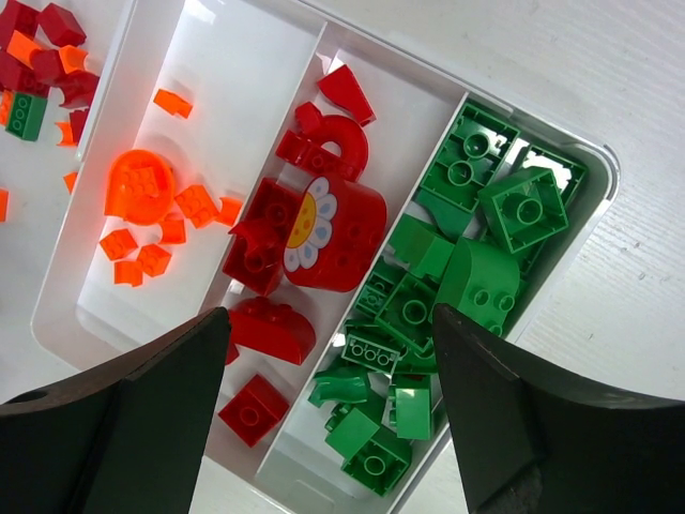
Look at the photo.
Tell me whether the green brick located at (27, 112) sits left of the fingers. Answer: yes
What is the Euclidean distance from the gripper fingertips to the small orange brick located at (120, 243)? Answer: 20.1 centimetres
Can you confirm the small orange lego located at (196, 203) lies to the right of the end effector? Answer: no
Tool tip moves 9 centimetres along its heading. Still short of the small orange lego located at (196, 203) afterwards? Answer: yes
